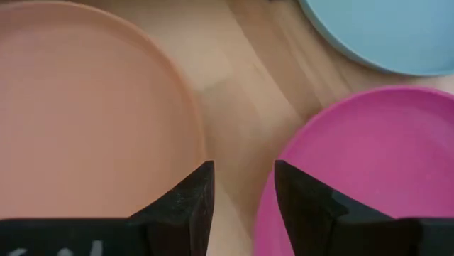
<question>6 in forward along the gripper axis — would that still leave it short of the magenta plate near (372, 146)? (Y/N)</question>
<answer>N</answer>
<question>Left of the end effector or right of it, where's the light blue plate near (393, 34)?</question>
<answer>Right</answer>
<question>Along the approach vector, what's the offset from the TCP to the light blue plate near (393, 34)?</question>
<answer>4.1 in</answer>
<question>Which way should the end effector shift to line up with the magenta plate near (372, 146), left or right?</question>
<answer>Right</answer>
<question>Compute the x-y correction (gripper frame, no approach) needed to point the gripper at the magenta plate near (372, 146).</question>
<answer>Right: 4.1 in, then down: 0.8 in</answer>
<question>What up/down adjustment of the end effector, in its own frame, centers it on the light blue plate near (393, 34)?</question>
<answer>Up: 2.5 in</answer>
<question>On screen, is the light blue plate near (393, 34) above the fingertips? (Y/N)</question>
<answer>Y</answer>
